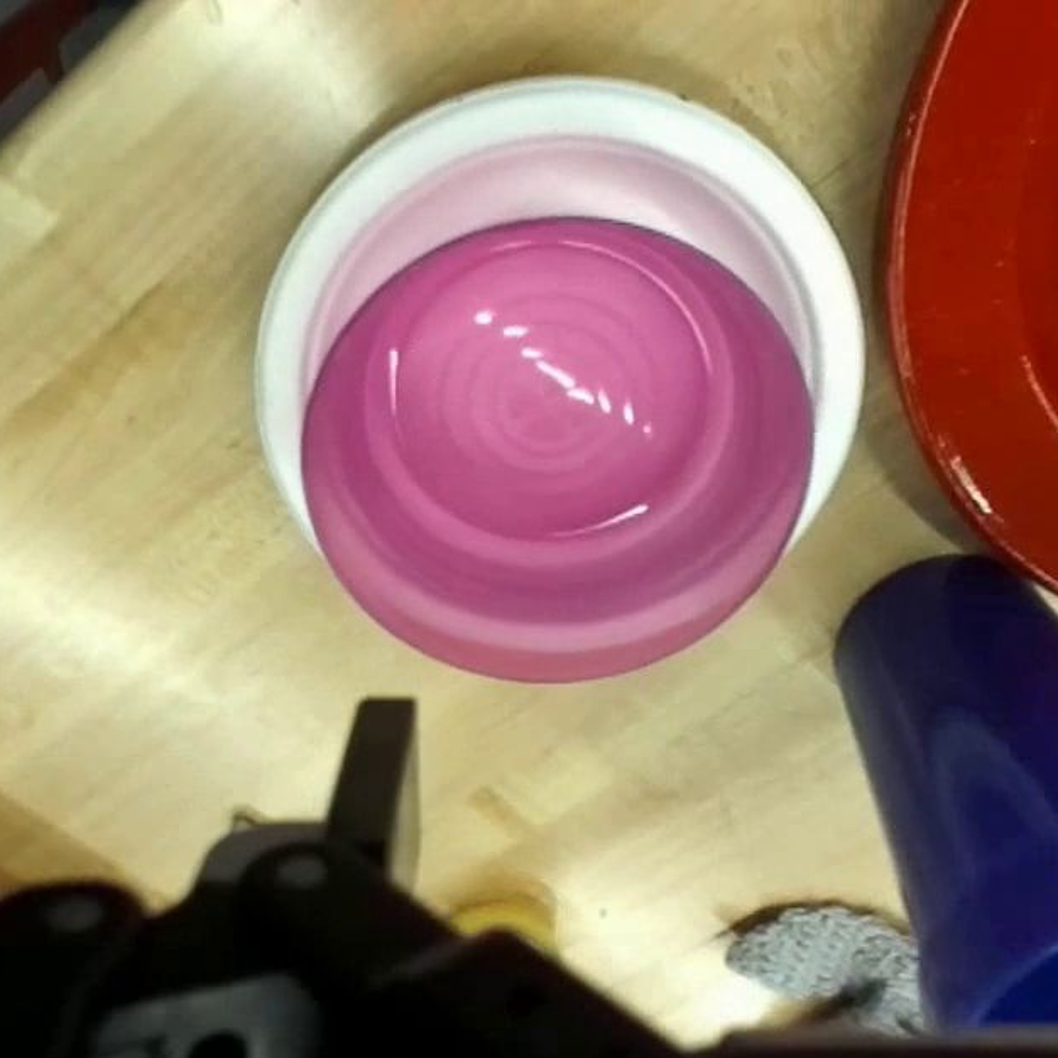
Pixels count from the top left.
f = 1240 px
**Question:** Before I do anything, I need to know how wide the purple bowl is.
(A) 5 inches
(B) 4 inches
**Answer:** A

